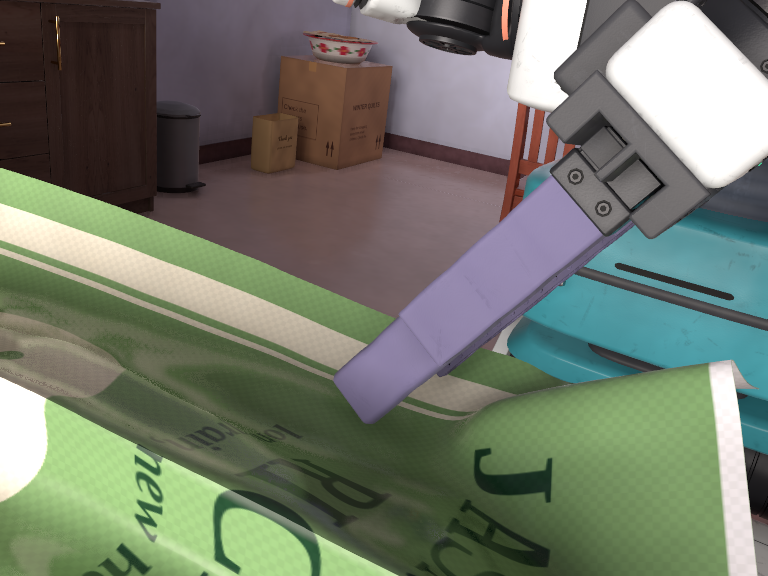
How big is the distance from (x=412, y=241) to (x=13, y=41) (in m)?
1.615

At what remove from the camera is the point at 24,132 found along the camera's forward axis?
2.333 meters

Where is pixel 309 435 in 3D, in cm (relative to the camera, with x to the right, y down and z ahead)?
(-3.2, 6.3, 30.3)

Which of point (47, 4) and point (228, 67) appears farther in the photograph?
point (228, 67)

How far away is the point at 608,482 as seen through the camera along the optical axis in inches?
9.89

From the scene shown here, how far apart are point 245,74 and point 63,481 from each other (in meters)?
3.914

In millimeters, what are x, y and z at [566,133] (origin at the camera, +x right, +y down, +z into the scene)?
(52, -44, 203)

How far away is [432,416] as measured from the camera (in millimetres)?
332

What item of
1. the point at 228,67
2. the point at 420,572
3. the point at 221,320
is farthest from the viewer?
the point at 228,67

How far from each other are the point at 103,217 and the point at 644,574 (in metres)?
0.330

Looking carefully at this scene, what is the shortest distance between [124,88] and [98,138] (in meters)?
0.215

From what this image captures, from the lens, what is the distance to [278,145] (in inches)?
147.21

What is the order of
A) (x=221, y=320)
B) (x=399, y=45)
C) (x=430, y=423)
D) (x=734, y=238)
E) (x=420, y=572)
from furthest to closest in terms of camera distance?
(x=399, y=45) > (x=734, y=238) > (x=221, y=320) > (x=430, y=423) > (x=420, y=572)

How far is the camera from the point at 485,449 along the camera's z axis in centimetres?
29.0

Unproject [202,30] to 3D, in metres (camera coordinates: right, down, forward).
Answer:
(-0.901, -1.279, 3.518)

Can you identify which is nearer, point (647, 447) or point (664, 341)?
point (647, 447)

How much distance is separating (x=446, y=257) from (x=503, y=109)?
5.850 ft

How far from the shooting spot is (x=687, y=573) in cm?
21.8

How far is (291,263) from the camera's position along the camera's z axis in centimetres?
261.4

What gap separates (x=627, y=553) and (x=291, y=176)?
11.964 ft

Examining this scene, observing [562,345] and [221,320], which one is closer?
[221,320]

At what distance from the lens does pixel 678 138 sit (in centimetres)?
19.0

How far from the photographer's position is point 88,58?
2.473 m
